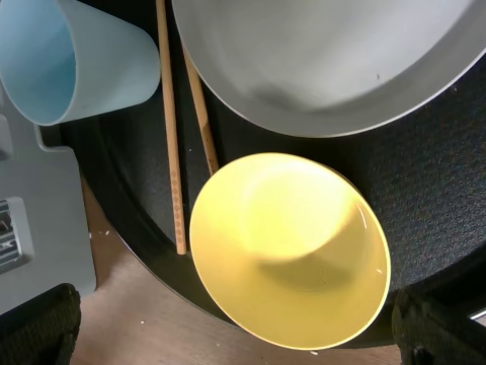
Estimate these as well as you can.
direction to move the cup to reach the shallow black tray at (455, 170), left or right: right
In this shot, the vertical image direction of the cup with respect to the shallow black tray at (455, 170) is up.
